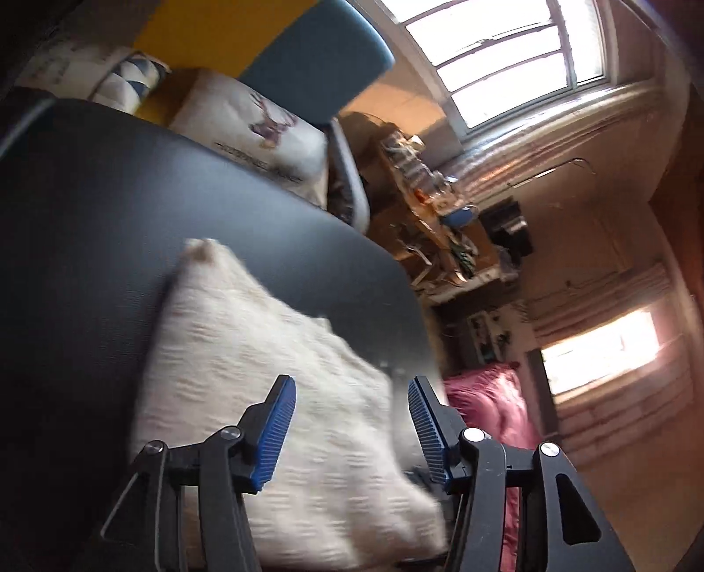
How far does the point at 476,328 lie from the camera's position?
2517 millimetres

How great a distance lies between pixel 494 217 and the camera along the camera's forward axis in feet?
7.008

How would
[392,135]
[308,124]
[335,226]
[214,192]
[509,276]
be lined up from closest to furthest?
[214,192]
[335,226]
[308,124]
[392,135]
[509,276]

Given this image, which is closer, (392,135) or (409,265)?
(392,135)

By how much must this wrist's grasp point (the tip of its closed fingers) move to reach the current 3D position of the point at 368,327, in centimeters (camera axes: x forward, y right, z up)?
(35.3, 2.9, 0.1)

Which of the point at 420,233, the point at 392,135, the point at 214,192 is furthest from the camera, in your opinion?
the point at 420,233

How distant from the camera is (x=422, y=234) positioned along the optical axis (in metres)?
1.472

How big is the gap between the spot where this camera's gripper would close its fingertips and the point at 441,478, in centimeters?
7.0

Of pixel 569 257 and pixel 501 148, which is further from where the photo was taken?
pixel 569 257

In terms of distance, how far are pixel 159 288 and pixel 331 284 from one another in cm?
27.7

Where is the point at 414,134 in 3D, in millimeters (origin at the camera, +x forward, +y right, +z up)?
(1211, 337, 931)

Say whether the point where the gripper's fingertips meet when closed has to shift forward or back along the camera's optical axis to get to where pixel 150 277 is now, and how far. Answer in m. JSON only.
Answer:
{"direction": "forward", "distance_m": 0.076}

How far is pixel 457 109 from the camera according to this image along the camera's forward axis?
111.2 cm

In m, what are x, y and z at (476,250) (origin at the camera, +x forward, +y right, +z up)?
(1.844, 0.928, 0.433)

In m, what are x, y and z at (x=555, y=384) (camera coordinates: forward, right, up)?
(2.106, 2.066, -0.768)

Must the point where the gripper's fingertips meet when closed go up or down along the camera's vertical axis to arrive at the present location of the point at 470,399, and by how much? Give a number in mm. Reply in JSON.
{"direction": "down", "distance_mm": 300}

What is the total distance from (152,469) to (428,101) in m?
1.513

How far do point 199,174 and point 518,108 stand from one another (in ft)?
5.905

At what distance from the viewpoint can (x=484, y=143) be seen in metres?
1.268

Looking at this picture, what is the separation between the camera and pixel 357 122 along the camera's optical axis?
107.4 centimetres

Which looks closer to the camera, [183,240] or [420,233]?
[183,240]

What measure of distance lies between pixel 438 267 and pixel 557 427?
7.018 ft

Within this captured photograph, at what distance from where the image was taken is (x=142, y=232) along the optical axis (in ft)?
0.684

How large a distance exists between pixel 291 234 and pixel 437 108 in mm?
1244

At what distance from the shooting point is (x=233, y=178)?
0.342m

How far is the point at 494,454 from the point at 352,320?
39.0 centimetres

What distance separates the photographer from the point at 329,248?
481 millimetres
